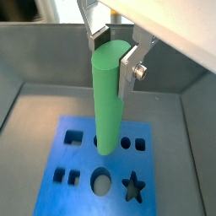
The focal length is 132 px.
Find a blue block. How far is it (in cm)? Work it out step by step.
Position in the image: (52, 156)
Edges: (46, 166), (153, 166)
Size in the image = 153 − 46 = 107 px
True size ≈ 22.8 cm
Depth = focal length × true size ÷ size in the image = 132 × 22.8 ÷ 107 = 28.1 cm
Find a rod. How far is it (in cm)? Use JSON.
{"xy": [108, 101], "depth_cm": 14.1}
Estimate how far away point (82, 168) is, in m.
0.28
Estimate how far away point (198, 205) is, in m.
0.28
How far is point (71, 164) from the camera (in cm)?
28.6
